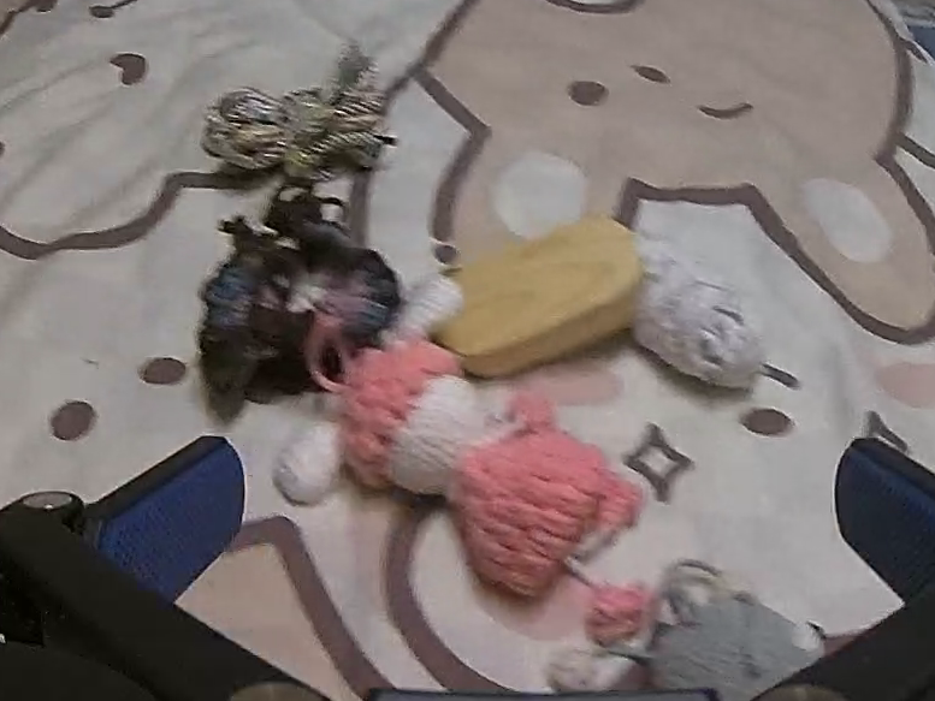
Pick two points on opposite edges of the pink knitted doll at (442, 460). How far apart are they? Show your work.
Real size ≈ 10.8 cm
Opposite edges: (340, 410), (608, 542)
Size in pixels = sqrt((608 - 340)^2 + (542 - 410)^2) = 299 px
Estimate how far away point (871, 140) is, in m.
0.518
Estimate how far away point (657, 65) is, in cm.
55.8
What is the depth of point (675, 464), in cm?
35.4
